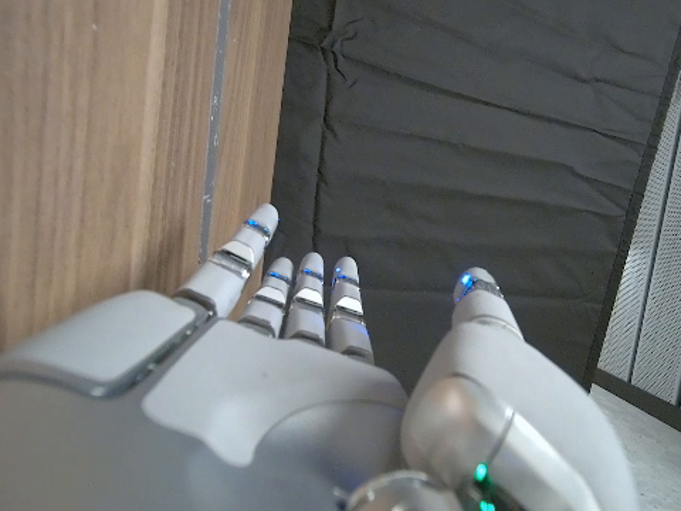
Q1. What's the distance from my viewpoint to the point at 44,75? Answer in millimetres.
A1. about 102 millimetres

Q2. Let me check the distance from the point at 129,26 to the point at 580,347. Answer in millimetres.
A2. about 967 millimetres

Q3. Is the point at 580,347 nearer to the camera than the point at 82,193, or the other way round?
A3. the point at 82,193

Q4. What's the camera depth reading for the point at 129,26? Answer in millimetres.
A4. about 135 millimetres

Q5. Check whether the distance from the camera to the point at 197,212 exceeds 500 millimetres. (Y/N)
A5. N

Q6. Estimate the distance from the camera to the point at 131,354. Answer in millimetres.
A6. about 61 millimetres

Q7. How far from the camera would you say the point at 599,351 is? Answer in millimetres.
A7. about 748 millimetres

